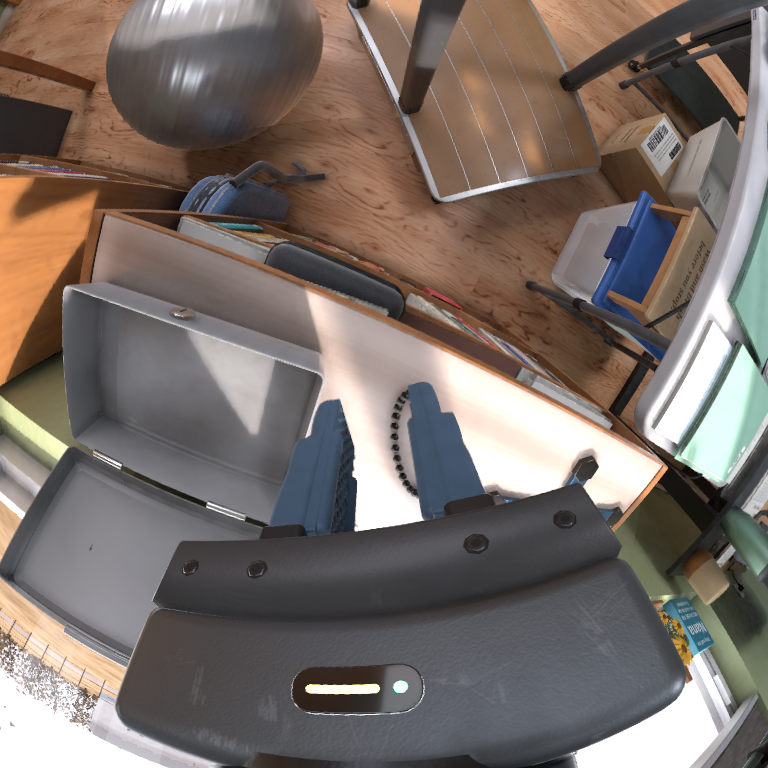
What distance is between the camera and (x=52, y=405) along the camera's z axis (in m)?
0.320

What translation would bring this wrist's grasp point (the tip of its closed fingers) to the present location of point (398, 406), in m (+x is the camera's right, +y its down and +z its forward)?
(0.014, 0.004, 0.143)

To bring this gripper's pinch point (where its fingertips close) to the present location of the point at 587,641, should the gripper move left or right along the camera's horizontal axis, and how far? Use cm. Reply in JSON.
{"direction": "right", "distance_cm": 3.1}

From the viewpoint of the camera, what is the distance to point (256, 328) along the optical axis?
26.9 cm

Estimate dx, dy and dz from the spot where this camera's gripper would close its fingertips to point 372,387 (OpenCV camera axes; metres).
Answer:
(-0.008, -0.012, 0.142)

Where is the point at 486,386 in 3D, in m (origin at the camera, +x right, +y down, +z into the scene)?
(0.093, 0.002, 0.298)

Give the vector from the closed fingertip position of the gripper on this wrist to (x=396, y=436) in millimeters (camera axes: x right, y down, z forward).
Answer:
(13, 33, 156)

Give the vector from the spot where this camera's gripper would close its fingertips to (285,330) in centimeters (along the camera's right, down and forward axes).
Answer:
(-8.0, -6.0, 11.8)

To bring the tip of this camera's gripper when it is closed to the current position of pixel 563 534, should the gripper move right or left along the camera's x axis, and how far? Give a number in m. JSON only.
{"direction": "right", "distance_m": 0.034}

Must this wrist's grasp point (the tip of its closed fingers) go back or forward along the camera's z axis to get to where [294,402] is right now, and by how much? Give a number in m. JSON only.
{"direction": "forward", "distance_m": 0.141}

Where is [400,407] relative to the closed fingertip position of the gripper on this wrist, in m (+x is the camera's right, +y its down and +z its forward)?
(0.016, 0.005, 0.143)

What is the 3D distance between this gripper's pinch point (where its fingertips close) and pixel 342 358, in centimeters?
13.9

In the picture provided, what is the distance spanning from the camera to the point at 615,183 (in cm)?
84.3

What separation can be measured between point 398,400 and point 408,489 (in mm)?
104

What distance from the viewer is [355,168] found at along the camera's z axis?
873mm

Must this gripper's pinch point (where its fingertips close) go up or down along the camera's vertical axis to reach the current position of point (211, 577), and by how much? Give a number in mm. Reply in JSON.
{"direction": "down", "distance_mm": 25}

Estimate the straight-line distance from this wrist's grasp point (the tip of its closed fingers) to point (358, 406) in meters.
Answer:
0.151

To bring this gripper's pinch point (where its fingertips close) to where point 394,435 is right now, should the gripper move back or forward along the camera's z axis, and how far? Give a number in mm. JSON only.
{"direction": "forward", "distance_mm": 156}
